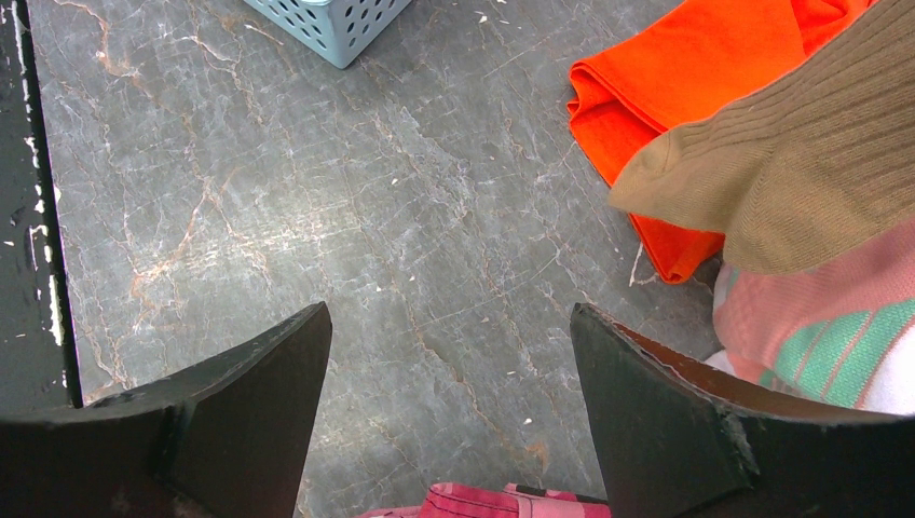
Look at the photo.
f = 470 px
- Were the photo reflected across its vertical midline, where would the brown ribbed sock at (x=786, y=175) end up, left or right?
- left
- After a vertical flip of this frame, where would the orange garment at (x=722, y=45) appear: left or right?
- right
